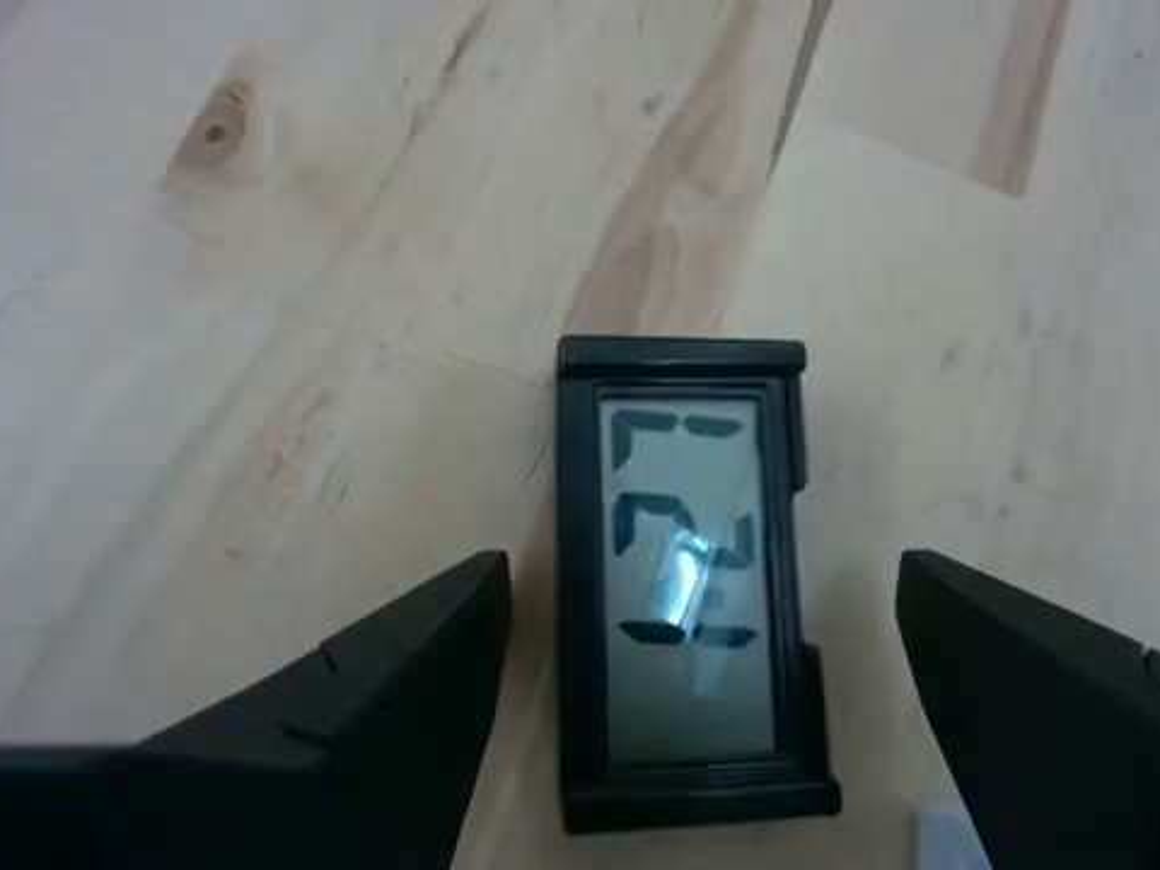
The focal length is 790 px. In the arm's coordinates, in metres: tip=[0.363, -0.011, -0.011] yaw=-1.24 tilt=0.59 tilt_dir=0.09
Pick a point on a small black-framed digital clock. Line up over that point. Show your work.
Small black-framed digital clock: pixel (692, 680)
Spot straight below the gripper: (710, 578)
Gap right in the picture ≈ -0.004 m
Gap up in the picture ≈ -0.014 m
Picture right, in the arm's axes = (cos(yaw), sin(yaw)) = (cos(-1.24), sin(-1.24)) = (0.325, -0.946)
Picture up, in the arm's axes = (-sin(yaw), cos(yaw)) = (0.946, 0.325)
Move = gap right × picture right + gap up × picture up = -0.004 × (0.325, -0.946) + (-0.014) × (0.946, 0.325) = (-0.015, -0.001) m
New position = tip + move = (0.363, -0.011) + (-0.015, -0.001) = (0.348, -0.012) m
Distance to move = √((-0.015)² + (-0.001)²) = 0.015 m
Lined up before the move (within 0.02 m)? 0.015 < 0.02, so yes
